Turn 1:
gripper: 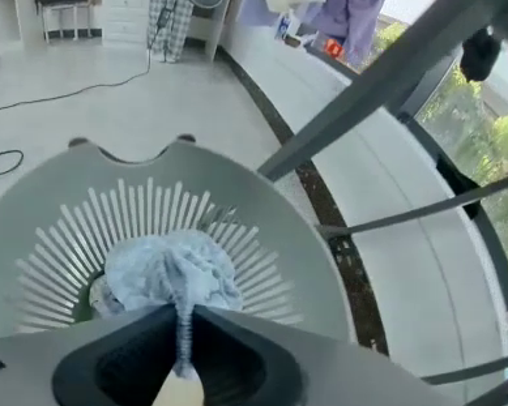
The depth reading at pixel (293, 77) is 88.7 cm.
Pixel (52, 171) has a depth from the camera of 13.1 cm.
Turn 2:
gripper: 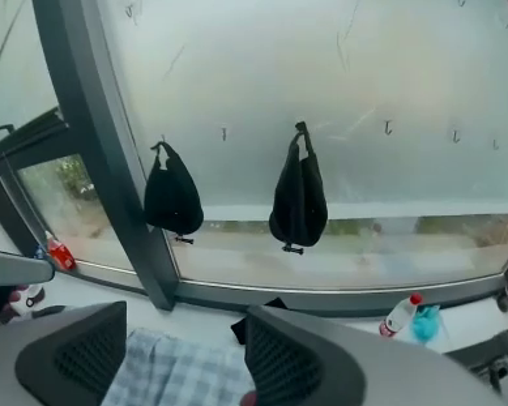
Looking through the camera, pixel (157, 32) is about 29.6 cm away.
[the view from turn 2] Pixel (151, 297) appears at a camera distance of 59.3 cm.
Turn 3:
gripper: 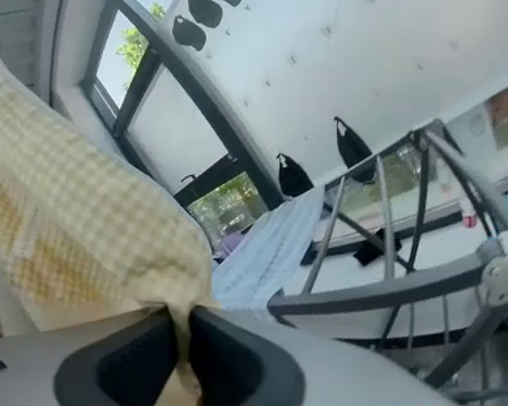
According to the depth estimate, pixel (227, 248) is 72.1 cm from the camera.
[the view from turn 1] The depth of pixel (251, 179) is 22.3 cm.
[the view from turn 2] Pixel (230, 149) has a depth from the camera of 43.6 cm.
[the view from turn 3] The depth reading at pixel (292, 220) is 53.4 cm.
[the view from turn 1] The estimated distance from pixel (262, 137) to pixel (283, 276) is 82.9 cm.
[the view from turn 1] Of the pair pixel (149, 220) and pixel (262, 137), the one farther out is pixel (262, 137).
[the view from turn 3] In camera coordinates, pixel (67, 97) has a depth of 110.6 cm.
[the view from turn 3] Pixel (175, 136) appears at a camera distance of 118.7 cm.
